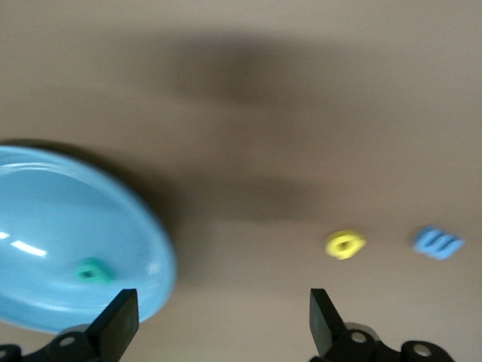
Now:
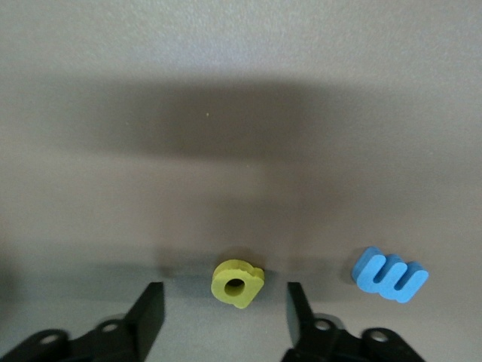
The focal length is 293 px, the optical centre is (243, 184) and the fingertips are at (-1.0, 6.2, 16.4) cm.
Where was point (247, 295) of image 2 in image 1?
[350, 251]
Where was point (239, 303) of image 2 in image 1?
[341, 256]
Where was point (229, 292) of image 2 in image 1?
[338, 249]
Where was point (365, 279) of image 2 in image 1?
[419, 244]
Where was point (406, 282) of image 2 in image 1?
[448, 246]
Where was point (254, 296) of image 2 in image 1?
[355, 252]
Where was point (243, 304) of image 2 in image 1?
[344, 257]
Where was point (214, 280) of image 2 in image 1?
[329, 243]
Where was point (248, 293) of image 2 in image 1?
[351, 250]
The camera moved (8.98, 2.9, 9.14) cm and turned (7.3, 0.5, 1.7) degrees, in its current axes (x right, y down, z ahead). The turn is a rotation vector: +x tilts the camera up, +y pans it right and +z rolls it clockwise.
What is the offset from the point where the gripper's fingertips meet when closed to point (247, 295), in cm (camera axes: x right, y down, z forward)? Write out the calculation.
Match in image 1: (350, 251)
Lens distortion: small
Without the rotation = (350, 251) rotated by (-7.3, -0.5, -1.7) degrees = (354, 288)
Shift in x = 354 - 247 = 107 px
Pixels from centre = 354 - 243 = 111 px
Depth = (focal length * move right - pixels from centre * move ahead) / shift = (293 * 8.98 - 111 * 9.14) / 107 = (2631.14 - 1014.54) / 107 = 1616.6 / 107 = 15.1 cm
Right of the camera = (x - centre x) * depth / focal length = (247 - 243) * 15.1 / 293 = 0.2 cm
Down from the camera = (y - centre y) * depth / focal length = (295 - 184) * 15.1 / 293 = 5.7 cm
From the fingertips = (right, down, depth) - fingertips = (0.2, 5.7, 15.1) - (-1.0, 6.2, 16.4) = (1.2, -0.5, -1.3) cm
Between the fingers? yes
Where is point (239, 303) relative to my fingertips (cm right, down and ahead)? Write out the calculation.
Match in image 1: (341, 256)
Lens distortion: small
Without the rotation = (341, 256) rotated by (-7.3, -0.5, -1.7) degrees = (345, 294)
Shift in x = 345 - 239 = 106 px
Pixels from centre = 345 - 243 = 102 px
Depth = (focal length * move right - pixels from centre * move ahead) / shift = (293 * 8.98 - 102 * 9.14) / 106 = (2631.14 - 932.28) / 106 = 1698.86 / 106 = 16.0 cm
Right of the camera = (x - centre x) * depth / focal length = (239 - 243) * 16.0 / 293 = -0.2 cm
Down from the camera = (y - centre y) * depth / focal length = (303 - 184) * 16.0 / 293 = 6.5 cm
From the fingertips = (right, down, depth) - fingertips = (-0.2, 6.5, 16.0) - (-1.0, 6.2, 16.4) = (0.8, 0.3, -0.4) cm
Between the fingers? yes
